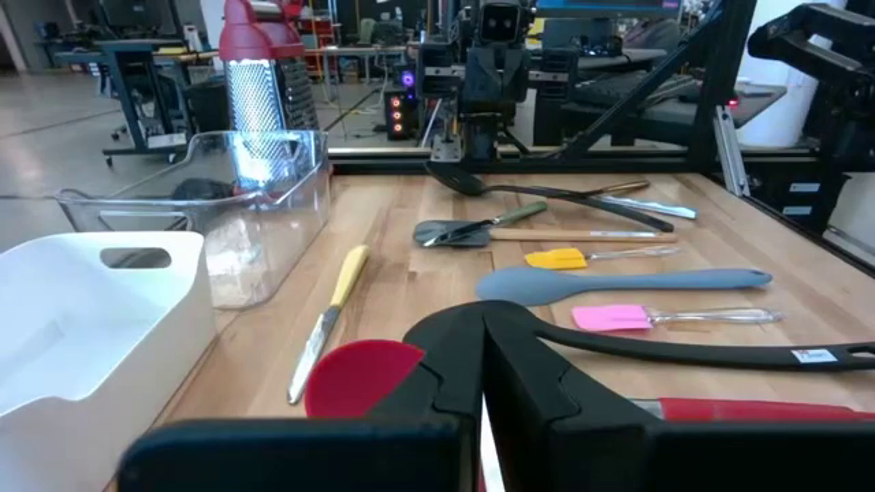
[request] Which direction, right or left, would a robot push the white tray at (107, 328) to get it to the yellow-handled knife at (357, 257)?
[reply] right
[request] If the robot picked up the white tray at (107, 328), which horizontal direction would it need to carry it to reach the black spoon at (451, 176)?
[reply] right
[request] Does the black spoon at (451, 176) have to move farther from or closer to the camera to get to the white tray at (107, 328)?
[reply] closer
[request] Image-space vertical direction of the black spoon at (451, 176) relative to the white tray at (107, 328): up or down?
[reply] up
